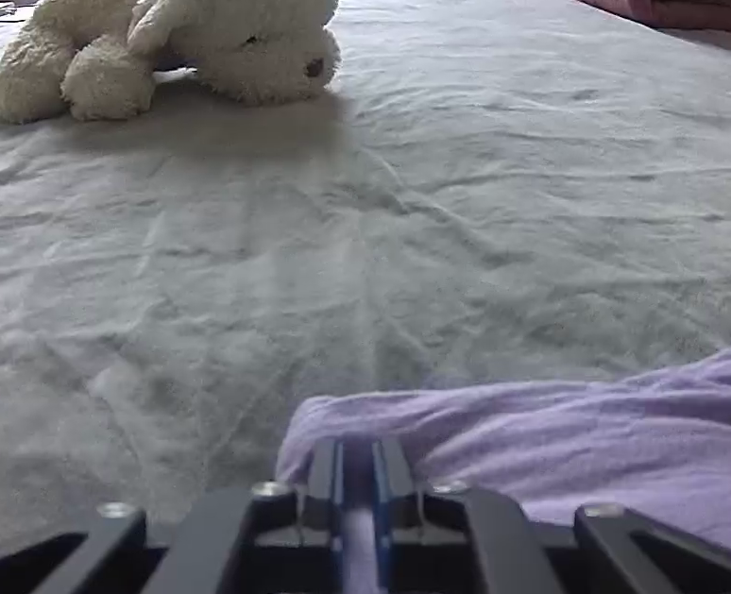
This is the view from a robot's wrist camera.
1. Compute the depth of the spot at (193,56) in camera coordinates. Use inches. Round it.
I'd say 19 in.
2. Who's closer to the camera, the spot at (361,177) or the spot at (688,10)?
The nearer one is the spot at (361,177).
3. Camera distance of the spot at (242,91), in inches? Round it.
Looks like 19 in.
4. Can you measure the spot at (688,10) to the spot at (330,177), in inches? Round it.
Around 31 in.
5. Looking at this photo, what's the depth of the spot at (330,177), in inches? Round it.
Approximately 14 in.
6. Say which is more distant from the camera: the spot at (596,9) or the spot at (124,162).
The spot at (596,9), it's more distant.
7. how far between the spot at (242,91) and the spot at (124,162)
Use inches. Round it.
5 in or so.
